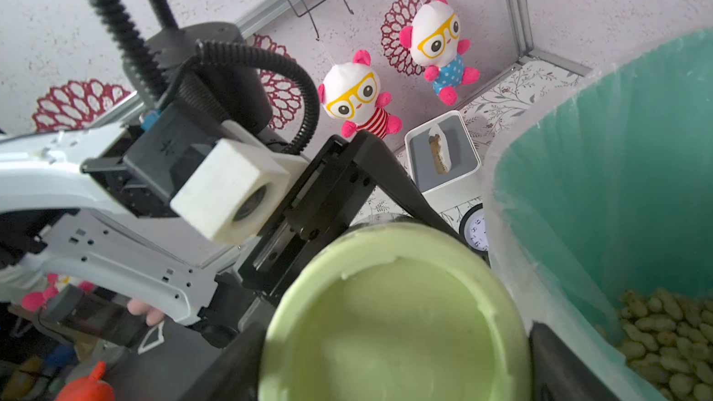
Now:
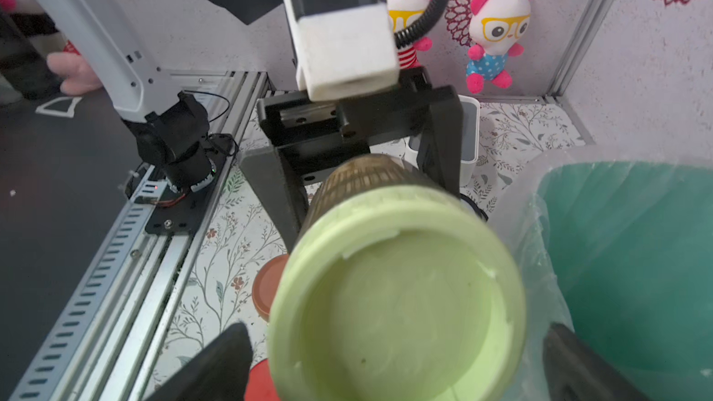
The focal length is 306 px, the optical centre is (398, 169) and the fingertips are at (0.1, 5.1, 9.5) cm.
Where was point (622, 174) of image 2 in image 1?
[572, 113]
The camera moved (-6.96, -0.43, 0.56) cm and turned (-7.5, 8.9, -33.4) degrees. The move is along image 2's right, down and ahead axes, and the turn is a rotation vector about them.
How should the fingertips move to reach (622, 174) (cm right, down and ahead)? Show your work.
Same point in image 1: (572, 113)
Lens distortion: small
With the camera's turn undone = (572, 113) rotated by (7.5, -8.9, 33.4) degrees = (530, 165)
Parallax in x = 530 - 622 = -92 px
Pixels from centre = 530 - 398 = 132 px
Depth = (focal length * move right - pixels from centre * move ahead) / parallax = (306 * (-6.96) - 132 * 0.56) / (-92) = (-2129.76 - 73.92) / (-92) = -2203.68 / (-92) = 24.0 cm
Right of the camera = (x - centre x) * depth / focal length = (622 - 398) * 24.0 / 306 = 17.6 cm
Down from the camera = (y - centre y) * depth / focal length = (174 - 169) * 24.0 / 306 = 0.4 cm
Offset = (right, down, depth) - fingertips = (17.6, 0.4, 24.0) - (0.1, 5.1, 9.5) = (17.5, -4.7, 14.5) cm
Is that point where the fingertips would close? no
